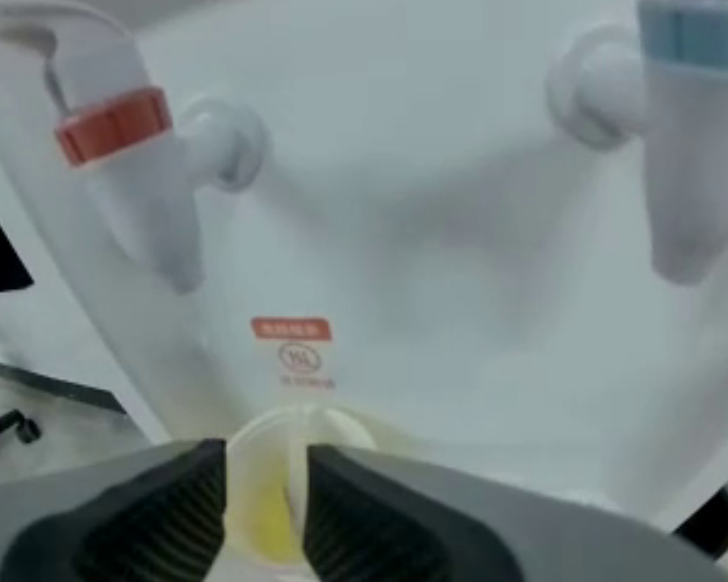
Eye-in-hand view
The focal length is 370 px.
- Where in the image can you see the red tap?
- (x=118, y=125)
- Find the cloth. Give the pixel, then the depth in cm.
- I can't tell, because I don't see any cloth.
